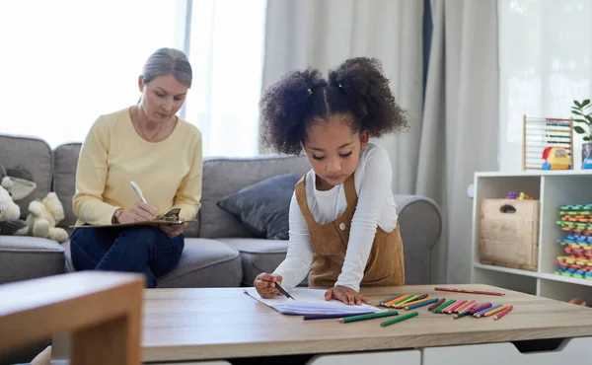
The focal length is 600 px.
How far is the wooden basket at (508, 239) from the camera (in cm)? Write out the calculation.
Edge pixels: (508, 198), (508, 268)
True span parallel to the image plane: about 29.5 cm
Span in pixels = 268 - 198 = 70 px
Distance = focal length * true span / span in pixels = 600 * 29.5 / 70 = 252.9 cm
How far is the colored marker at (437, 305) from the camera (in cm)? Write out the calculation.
Edge pixels: (428, 310), (445, 298)
True span parallel to the image plane: about 4.4 cm
Span in pixels = sqrt((445 - 428)^2 + (310 - 298)^2) = 21 px
Distance = focal length * true span / span in pixels = 600 * 4.4 / 21 = 125.7 cm
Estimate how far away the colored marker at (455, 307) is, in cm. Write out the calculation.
Edge pixels: (445, 313), (465, 299)
True span parallel to the image plane: about 4.9 cm
Span in pixels = sqrt((465 - 445)^2 + (313 - 299)^2) = 24 px
Distance = focal length * true span / span in pixels = 600 * 4.9 / 24 = 122.5 cm
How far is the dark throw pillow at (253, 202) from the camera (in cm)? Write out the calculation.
Edge pixels: (216, 204), (289, 204)
True span parallel to the image plane: about 31.5 cm
Span in pixels = 289 - 216 = 73 px
Distance = focal length * true span / span in pixels = 600 * 31.5 / 73 = 258.9 cm
